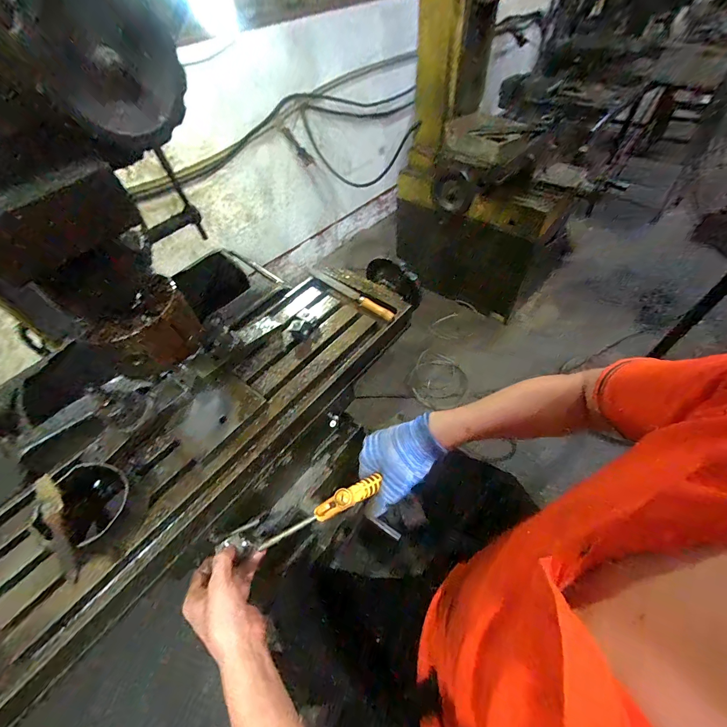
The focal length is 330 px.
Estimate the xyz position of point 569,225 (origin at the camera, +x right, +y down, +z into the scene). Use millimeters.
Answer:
(781, -525, 1265)

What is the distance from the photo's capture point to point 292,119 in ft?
5.198

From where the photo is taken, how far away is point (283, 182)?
1.743 meters

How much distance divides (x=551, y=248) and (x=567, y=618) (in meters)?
1.538

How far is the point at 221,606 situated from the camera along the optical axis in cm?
33.8

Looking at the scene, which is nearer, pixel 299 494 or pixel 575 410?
pixel 575 410

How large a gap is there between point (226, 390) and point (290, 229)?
1.668m

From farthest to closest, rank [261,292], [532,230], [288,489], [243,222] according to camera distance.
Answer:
[243,222] → [532,230] → [261,292] → [288,489]

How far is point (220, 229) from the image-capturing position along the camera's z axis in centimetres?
170.2

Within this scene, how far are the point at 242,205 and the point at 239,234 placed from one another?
153 mm

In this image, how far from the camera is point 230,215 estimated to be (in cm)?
167.1

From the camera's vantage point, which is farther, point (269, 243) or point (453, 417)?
point (269, 243)

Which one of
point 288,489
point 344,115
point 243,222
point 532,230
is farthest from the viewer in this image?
point 344,115

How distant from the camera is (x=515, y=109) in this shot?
1.213 metres

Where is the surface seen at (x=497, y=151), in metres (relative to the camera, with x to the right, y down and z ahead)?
(0.417, -0.661, 1.041)

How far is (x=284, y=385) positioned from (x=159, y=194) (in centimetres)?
128.5

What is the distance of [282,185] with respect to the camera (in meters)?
1.751

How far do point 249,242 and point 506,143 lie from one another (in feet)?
4.361

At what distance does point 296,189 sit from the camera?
1.806 meters

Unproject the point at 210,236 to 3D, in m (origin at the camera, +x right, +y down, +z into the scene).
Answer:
(-0.784, -0.652, 1.711)

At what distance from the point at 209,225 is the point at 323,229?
2.317ft

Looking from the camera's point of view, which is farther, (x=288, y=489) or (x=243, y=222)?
(x=243, y=222)

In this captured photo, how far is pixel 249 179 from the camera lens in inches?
64.16
